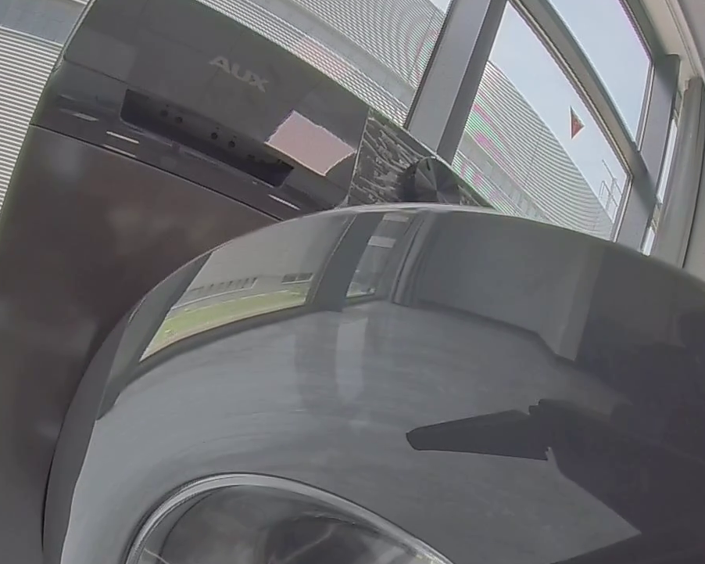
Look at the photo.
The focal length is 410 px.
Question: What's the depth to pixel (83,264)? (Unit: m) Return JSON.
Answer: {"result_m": 0.224}

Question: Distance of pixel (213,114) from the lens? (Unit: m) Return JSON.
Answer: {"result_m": 0.251}

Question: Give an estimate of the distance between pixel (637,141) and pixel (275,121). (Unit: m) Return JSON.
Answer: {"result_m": 2.433}

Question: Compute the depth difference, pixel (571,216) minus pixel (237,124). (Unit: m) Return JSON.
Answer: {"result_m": 1.438}

